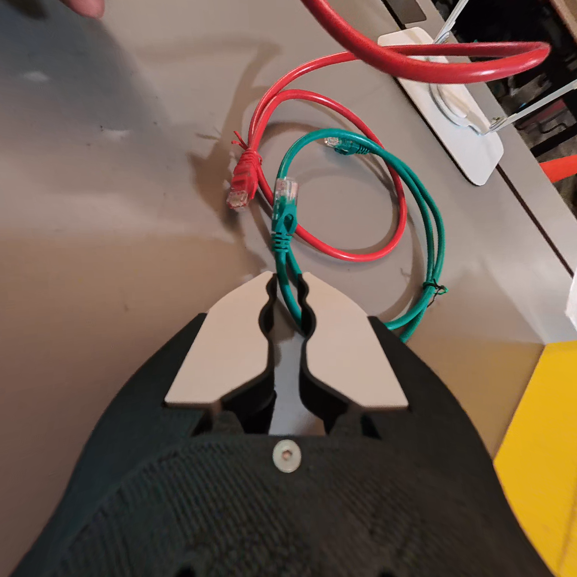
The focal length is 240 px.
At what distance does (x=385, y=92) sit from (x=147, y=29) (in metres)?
0.243

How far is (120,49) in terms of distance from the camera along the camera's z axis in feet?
0.498

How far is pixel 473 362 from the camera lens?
0.734 ft

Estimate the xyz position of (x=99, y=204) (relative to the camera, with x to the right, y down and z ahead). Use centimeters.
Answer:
(-9.8, -4.4, 12.6)

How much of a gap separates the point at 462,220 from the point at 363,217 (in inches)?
6.04

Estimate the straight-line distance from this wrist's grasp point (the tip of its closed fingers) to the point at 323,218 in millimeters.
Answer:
71

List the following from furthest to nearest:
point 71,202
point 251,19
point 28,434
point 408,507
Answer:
point 251,19
point 71,202
point 28,434
point 408,507

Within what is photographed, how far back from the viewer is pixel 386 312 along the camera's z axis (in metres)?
0.193

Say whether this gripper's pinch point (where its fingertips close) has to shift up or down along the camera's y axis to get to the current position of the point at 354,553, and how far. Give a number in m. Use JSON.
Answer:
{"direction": "down", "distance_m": 0.050}

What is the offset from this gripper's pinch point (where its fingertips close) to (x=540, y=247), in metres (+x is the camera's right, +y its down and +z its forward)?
(0.371, -0.054, 0.211)

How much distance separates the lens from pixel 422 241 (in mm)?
237

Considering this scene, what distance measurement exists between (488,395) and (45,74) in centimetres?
38.9

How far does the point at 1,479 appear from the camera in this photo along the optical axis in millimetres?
90

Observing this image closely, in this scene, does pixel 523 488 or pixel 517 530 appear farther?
pixel 523 488

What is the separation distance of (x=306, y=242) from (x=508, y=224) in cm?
32.8

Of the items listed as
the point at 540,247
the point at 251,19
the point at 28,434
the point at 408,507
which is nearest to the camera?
the point at 408,507

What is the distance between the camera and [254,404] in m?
0.073

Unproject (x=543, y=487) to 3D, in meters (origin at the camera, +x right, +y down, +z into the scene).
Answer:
(0.174, 0.136, 0.165)

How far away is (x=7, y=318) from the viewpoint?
10.1 centimetres

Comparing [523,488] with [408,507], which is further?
[523,488]

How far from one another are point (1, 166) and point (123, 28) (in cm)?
12.3

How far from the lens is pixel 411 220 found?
23.8 centimetres

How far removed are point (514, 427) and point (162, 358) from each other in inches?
11.66

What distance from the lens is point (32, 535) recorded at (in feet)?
0.293

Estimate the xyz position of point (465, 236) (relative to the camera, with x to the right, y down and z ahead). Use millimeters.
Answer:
(201, -59, 274)

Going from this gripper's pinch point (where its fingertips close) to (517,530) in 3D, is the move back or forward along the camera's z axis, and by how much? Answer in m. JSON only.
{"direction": "back", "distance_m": 0.101}

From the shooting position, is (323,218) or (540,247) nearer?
(323,218)
